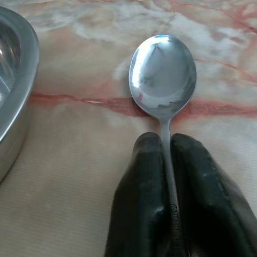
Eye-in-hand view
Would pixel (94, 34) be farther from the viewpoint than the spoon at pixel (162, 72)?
Yes.
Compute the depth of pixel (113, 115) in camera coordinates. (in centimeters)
12.4
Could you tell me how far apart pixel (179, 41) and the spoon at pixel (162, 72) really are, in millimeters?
23
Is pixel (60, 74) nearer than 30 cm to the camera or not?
Yes.
